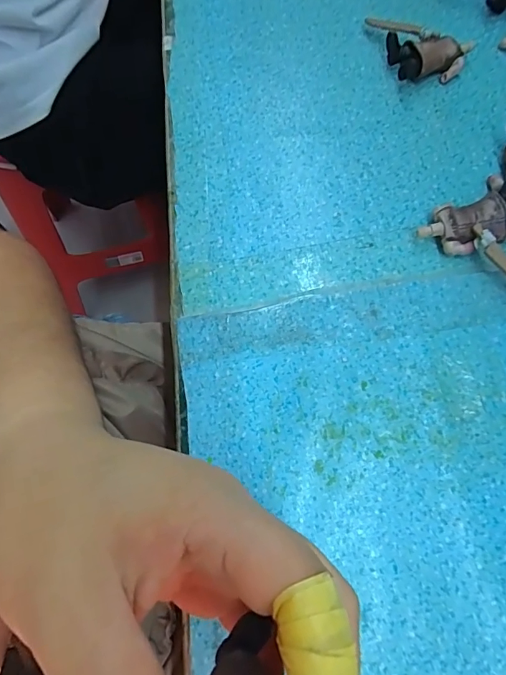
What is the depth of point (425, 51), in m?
0.295
